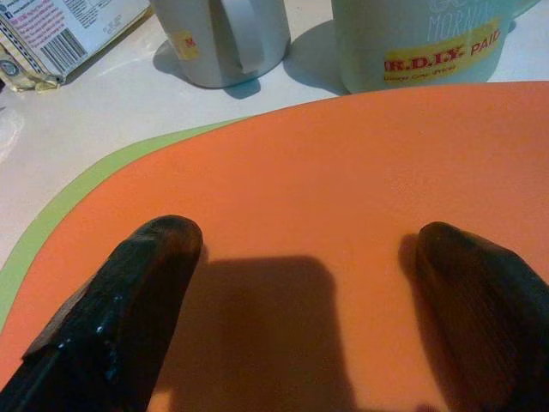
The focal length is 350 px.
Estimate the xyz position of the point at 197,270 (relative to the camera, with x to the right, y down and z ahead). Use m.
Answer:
(-0.026, 0.021, 0.113)

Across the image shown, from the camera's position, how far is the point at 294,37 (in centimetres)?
23.3

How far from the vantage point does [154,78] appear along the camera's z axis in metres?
0.254

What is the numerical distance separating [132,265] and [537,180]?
0.115 meters

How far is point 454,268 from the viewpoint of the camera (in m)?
0.079

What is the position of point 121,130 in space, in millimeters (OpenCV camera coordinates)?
(-99, -47, 221)

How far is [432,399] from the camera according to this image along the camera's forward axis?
79 millimetres

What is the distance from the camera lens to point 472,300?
0.072 meters

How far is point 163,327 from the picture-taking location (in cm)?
7.7

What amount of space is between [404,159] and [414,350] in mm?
64

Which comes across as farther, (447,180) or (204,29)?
(204,29)

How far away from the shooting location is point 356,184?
121mm

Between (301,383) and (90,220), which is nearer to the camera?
(301,383)

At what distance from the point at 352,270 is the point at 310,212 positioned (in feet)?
0.082

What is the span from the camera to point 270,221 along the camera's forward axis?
11.9cm

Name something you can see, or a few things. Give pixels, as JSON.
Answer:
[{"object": "green mat", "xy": [69, 194]}]

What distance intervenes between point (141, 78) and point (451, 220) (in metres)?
0.239
